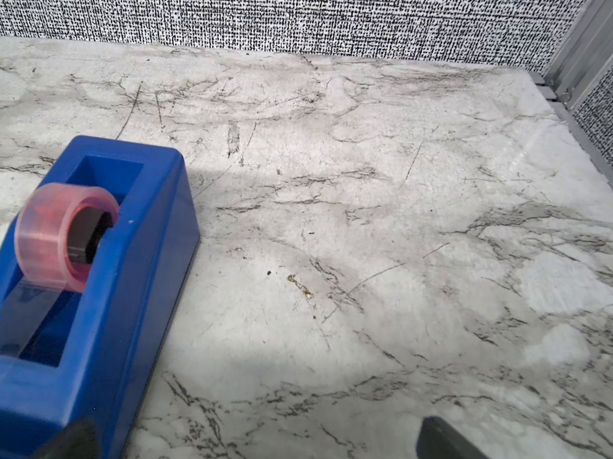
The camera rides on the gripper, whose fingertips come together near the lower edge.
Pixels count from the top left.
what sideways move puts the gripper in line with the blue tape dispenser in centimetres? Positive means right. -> -5.7
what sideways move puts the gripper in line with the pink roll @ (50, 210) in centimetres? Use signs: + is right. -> -8.0
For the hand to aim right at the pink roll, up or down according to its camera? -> up
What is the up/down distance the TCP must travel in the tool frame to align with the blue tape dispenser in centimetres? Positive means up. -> +3.7
